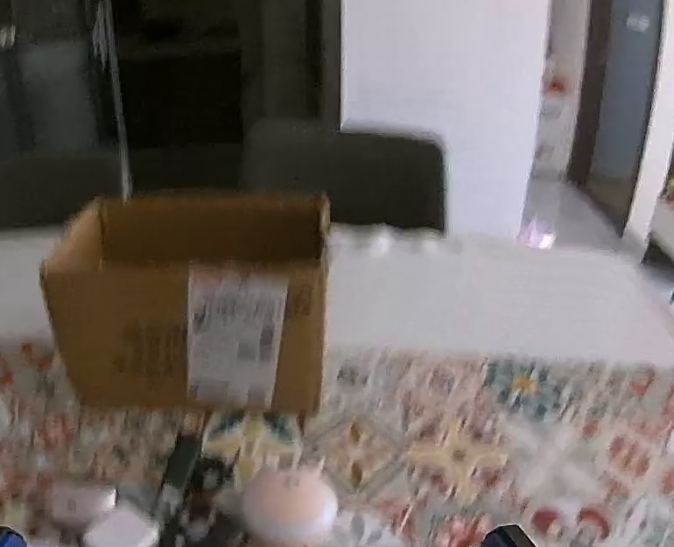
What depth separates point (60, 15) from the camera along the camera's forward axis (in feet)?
4.790

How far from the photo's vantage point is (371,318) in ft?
2.048

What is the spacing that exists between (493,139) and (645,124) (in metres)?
1.645

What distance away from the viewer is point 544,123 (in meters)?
3.561

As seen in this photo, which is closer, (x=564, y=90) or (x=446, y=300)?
(x=446, y=300)

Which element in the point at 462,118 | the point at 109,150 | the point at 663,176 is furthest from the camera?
the point at 663,176

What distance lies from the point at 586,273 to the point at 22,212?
3.124 ft

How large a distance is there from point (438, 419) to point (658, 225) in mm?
2544

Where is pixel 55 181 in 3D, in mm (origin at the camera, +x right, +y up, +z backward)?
(-481, 179, -848)

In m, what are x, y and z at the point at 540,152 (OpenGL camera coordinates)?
(1.472, 0.908, -3.653)

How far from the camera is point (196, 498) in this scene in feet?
1.255

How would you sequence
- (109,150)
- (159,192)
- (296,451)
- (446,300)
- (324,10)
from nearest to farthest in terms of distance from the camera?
(296,451) < (446,300) < (109,150) < (324,10) < (159,192)

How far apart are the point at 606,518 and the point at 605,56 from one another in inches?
146.68

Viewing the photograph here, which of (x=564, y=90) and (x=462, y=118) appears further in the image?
(x=564, y=90)

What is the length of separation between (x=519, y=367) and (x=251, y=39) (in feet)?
4.859

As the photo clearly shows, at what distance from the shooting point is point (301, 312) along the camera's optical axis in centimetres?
41.5

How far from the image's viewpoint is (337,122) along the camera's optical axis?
1.568 meters

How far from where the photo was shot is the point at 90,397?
0.458 metres

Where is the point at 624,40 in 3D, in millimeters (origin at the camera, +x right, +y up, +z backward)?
(1987, 1659, -3074)

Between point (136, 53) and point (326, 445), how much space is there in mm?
3416

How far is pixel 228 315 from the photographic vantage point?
0.415 metres

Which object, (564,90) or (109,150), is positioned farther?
(564,90)

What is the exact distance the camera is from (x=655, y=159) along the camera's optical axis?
2.517 m
